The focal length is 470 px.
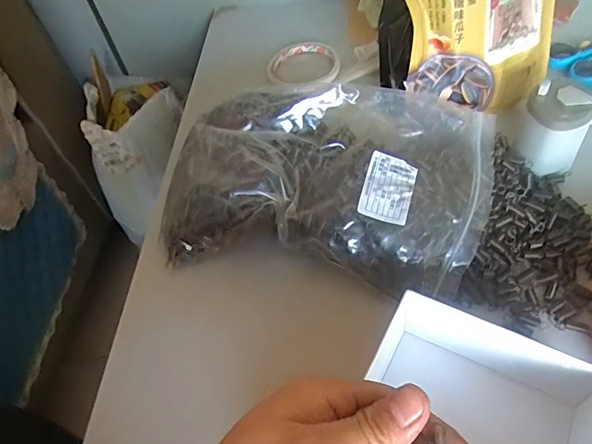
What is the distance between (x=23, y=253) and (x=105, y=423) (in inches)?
15.59

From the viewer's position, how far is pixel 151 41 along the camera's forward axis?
76.1cm

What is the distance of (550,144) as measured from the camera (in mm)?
421

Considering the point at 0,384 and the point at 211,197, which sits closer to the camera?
the point at 211,197

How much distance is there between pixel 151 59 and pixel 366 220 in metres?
0.55

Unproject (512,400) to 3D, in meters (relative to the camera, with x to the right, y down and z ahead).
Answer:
(0.153, 0.126, 0.321)

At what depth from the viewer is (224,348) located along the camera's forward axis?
397 millimetres

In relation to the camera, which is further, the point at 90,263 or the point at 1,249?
the point at 90,263

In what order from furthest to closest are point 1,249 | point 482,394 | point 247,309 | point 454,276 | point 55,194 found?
point 55,194
point 1,249
point 247,309
point 454,276
point 482,394

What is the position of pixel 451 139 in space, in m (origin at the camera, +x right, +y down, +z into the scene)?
(0.131, -0.070, 0.390)

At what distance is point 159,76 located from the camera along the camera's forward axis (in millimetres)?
806

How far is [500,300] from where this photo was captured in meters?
0.37

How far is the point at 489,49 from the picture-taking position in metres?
0.42

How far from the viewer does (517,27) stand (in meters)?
0.43

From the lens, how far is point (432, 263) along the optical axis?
371mm

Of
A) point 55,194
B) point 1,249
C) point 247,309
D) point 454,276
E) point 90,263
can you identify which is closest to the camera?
point 454,276

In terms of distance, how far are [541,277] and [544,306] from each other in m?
0.03

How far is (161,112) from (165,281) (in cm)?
36.5

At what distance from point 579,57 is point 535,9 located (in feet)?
0.43

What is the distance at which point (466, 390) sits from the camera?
1.110 ft

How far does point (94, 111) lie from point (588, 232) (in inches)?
26.06

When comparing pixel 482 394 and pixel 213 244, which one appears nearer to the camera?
pixel 482 394

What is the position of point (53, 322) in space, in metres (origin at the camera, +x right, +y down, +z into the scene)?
(-0.361, 0.151, 0.736)
